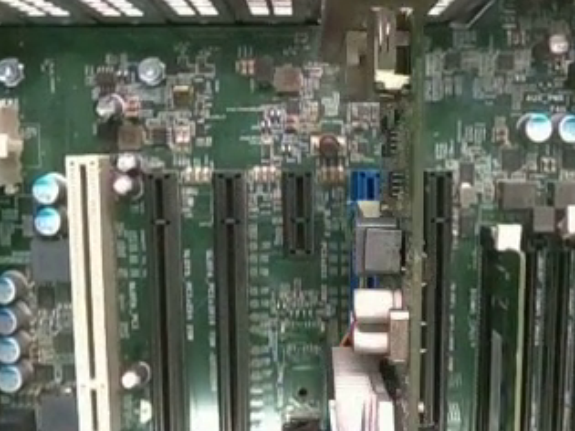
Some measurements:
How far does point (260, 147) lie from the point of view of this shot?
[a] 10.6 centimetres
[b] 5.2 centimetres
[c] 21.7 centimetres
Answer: [c]
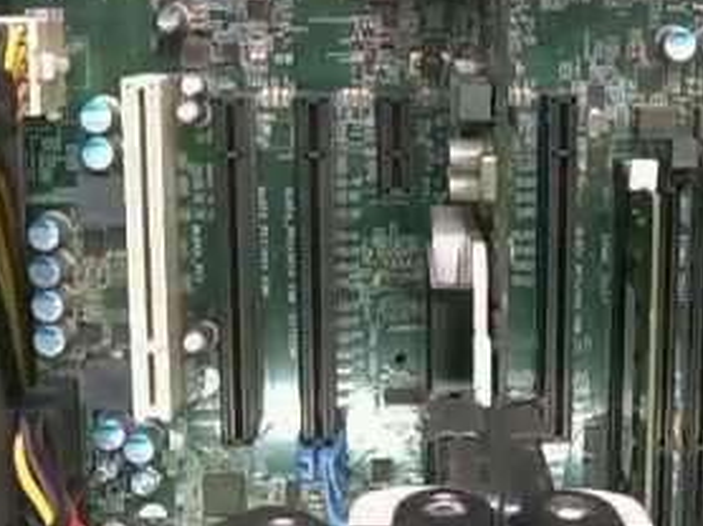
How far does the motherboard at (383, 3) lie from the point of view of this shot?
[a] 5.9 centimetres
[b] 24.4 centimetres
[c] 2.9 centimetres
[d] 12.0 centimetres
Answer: [b]
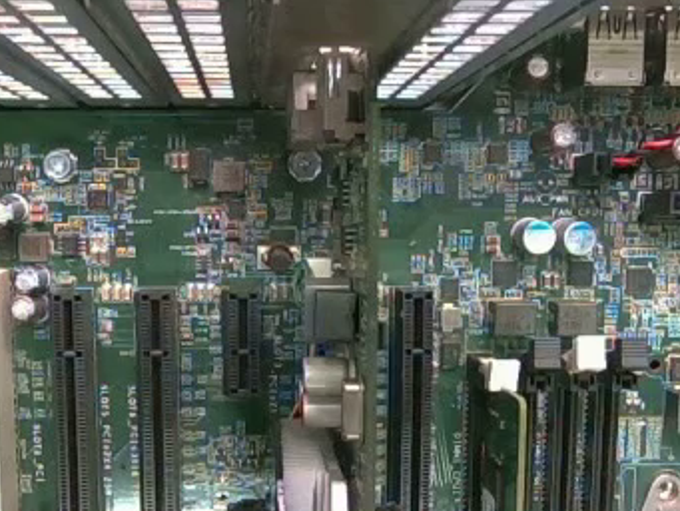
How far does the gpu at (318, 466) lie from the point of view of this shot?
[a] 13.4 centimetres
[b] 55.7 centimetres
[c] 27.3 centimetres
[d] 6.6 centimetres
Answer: [a]
